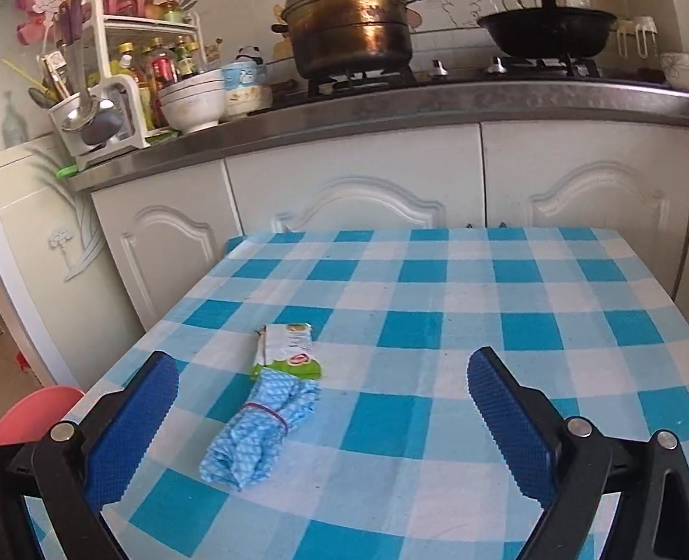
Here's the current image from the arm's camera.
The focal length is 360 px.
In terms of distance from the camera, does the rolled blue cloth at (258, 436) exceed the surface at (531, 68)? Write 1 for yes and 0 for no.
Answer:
0
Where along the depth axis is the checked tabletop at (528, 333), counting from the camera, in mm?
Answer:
About 296 millimetres from the camera.
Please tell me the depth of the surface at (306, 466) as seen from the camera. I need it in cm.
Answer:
Its depth is about 21.7 centimetres.
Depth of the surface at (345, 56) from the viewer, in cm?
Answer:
Approximately 57.1 centimetres.
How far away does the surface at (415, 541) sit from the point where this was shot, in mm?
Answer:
160 millimetres, roughly.
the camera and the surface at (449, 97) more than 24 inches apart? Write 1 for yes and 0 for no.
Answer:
0
